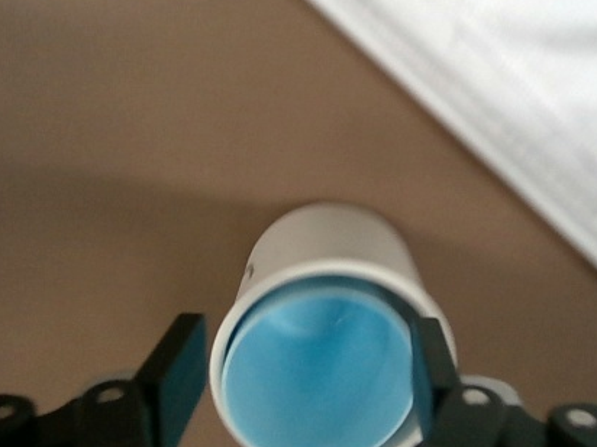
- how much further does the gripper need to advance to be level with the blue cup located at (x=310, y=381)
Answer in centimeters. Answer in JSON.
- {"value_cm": 9.0}
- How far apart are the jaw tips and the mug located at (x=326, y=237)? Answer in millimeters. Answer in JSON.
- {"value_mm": 79}
